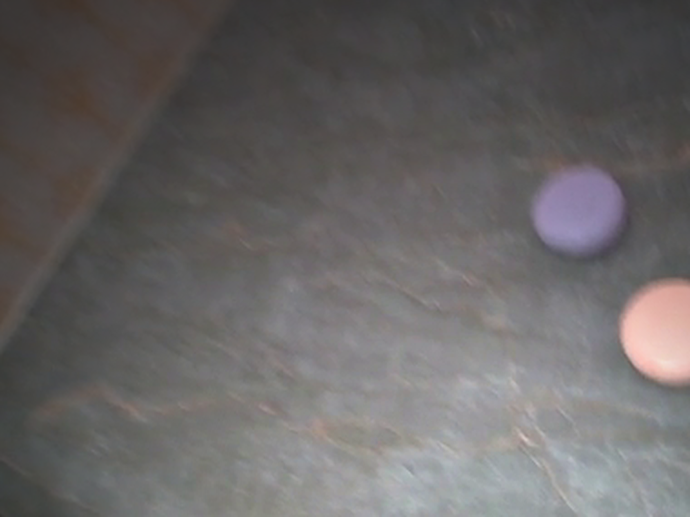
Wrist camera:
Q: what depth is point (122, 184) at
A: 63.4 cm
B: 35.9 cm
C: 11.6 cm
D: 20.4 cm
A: A
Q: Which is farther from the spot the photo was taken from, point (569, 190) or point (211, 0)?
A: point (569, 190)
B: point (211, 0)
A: B
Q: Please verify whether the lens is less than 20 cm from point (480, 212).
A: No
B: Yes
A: A
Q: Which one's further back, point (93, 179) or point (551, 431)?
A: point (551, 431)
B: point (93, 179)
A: B
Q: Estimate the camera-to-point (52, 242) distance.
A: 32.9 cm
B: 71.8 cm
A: B
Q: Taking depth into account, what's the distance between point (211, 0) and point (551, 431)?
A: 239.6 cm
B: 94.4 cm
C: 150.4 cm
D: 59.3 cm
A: D
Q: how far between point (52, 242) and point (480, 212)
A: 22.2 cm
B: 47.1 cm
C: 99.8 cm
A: B
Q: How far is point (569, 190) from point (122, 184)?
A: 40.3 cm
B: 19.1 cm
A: A
